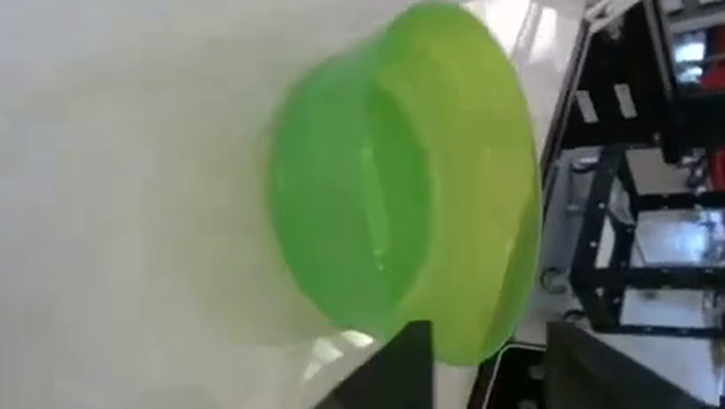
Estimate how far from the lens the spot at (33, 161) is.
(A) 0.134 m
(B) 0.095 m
A
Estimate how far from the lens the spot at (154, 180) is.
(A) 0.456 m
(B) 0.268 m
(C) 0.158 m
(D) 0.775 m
C
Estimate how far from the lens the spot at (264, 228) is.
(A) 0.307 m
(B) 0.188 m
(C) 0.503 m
B
